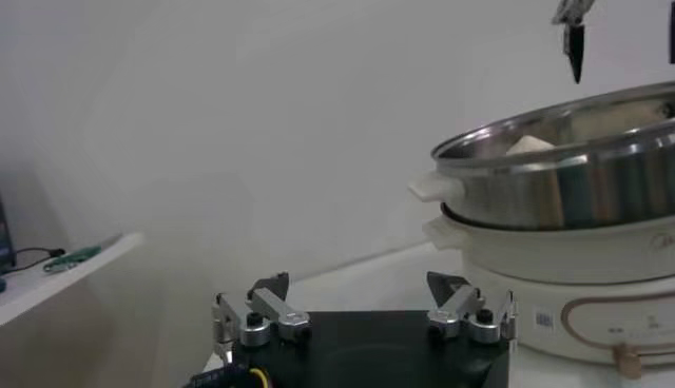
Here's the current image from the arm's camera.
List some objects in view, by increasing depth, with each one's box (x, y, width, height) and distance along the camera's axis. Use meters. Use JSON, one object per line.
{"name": "stainless steel steamer pot", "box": [410, 82, 265, 149], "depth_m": 0.269}
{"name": "white electric cooker", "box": [410, 83, 265, 294], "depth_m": 0.293}
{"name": "white food piece", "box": [505, 135, 49, 21], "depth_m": 0.455}
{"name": "black monitor", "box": [0, 199, 16, 70], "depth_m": 0.619}

